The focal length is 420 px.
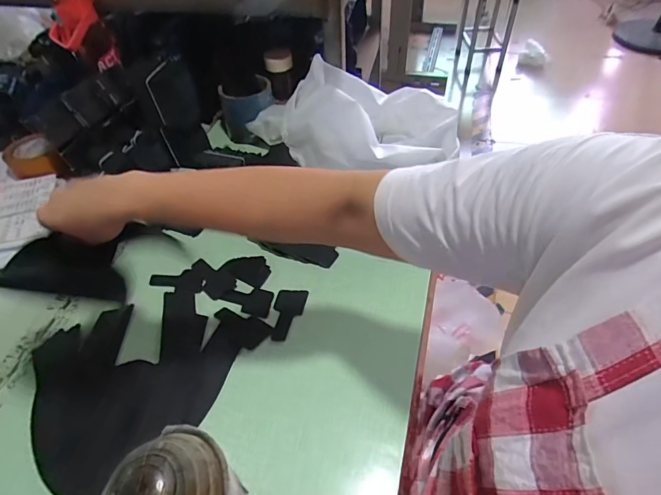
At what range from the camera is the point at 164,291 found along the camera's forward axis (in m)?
0.644

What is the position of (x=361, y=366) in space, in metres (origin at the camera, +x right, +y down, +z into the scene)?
(0.040, 0.155, 0.549)

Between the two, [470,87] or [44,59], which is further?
[470,87]

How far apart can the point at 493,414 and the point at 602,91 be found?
270.7cm

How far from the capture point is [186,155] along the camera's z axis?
83.1 cm

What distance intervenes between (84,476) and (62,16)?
76.3cm

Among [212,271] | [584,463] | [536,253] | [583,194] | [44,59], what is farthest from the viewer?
[44,59]

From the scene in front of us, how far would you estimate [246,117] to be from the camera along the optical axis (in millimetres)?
839

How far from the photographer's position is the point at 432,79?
8.308 feet

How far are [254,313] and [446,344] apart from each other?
66.9cm

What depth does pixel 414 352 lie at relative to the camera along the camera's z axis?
0.556 m

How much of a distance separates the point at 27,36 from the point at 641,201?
5.776ft

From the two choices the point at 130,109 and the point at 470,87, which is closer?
the point at 130,109

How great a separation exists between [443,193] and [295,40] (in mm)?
643

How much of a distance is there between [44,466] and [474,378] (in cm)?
53.3

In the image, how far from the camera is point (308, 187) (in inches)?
15.27

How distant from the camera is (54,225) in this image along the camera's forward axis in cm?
39.5

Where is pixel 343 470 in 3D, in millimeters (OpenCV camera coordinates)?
(15, 253, 476)

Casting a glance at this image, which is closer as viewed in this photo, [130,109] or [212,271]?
[212,271]

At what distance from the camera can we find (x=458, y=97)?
264.6 centimetres

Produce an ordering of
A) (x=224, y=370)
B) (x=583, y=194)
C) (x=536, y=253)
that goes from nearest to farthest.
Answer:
(x=583, y=194)
(x=536, y=253)
(x=224, y=370)

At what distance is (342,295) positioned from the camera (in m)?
0.627

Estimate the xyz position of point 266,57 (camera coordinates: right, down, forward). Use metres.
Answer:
(-0.132, -0.390, 0.862)
